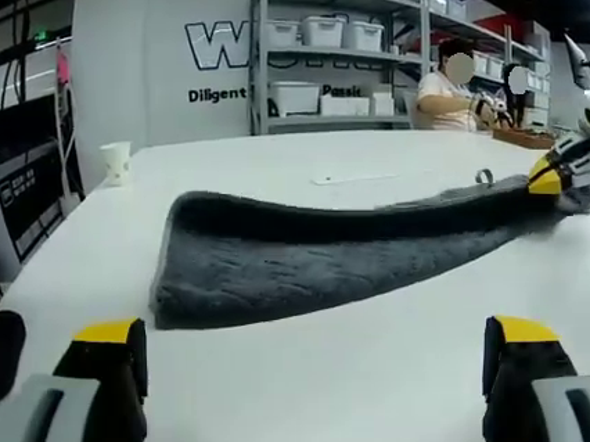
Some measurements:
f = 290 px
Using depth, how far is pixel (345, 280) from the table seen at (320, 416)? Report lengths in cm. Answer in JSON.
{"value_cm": 12.4}

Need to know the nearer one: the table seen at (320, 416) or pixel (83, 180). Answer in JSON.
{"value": "table seen at (320, 416)"}

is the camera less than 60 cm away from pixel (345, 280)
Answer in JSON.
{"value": true}

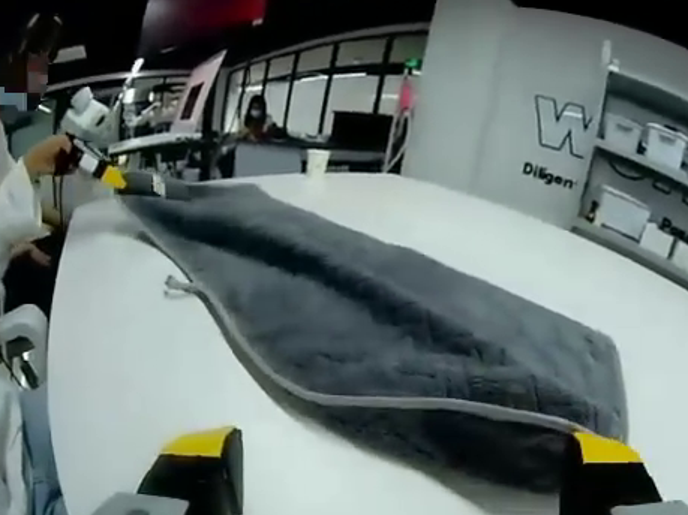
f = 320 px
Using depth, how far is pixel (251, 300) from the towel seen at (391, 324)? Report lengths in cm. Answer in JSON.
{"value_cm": 12.9}

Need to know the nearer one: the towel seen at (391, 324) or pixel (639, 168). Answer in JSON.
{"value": "towel seen at (391, 324)"}

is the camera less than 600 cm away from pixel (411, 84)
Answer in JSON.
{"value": true}

